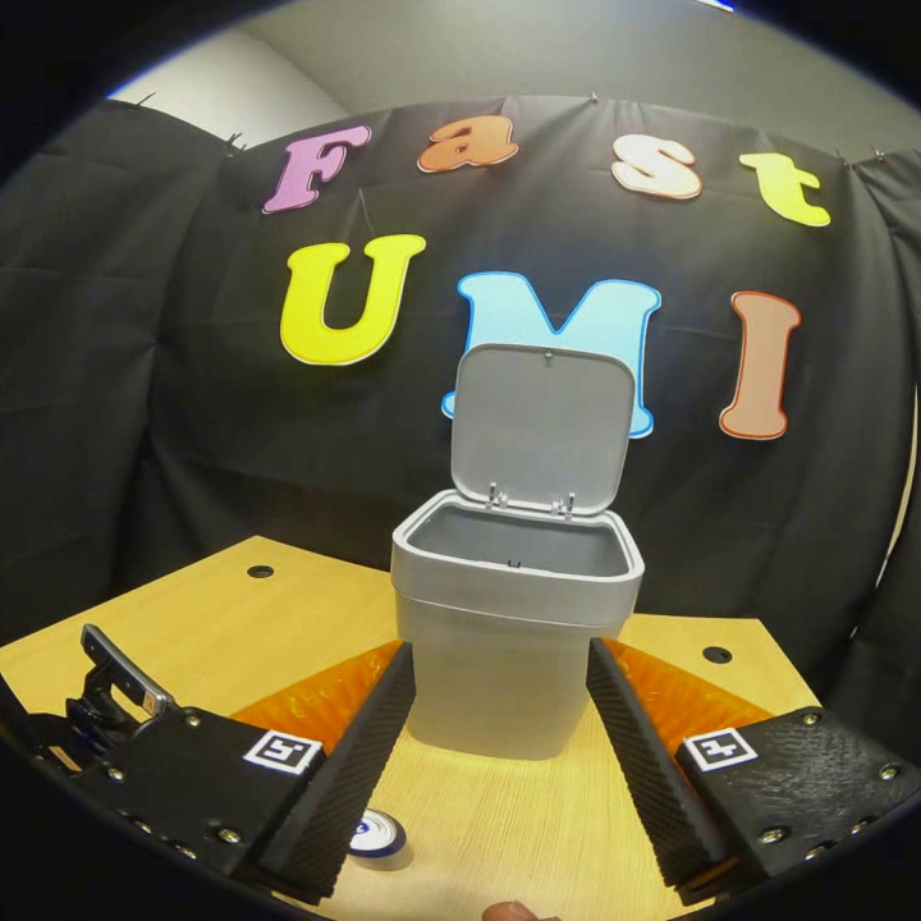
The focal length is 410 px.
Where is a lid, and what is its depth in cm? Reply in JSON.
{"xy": [544, 398], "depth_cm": 40.4}
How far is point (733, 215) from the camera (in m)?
0.514
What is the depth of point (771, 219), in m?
0.496
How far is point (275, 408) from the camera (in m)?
0.717
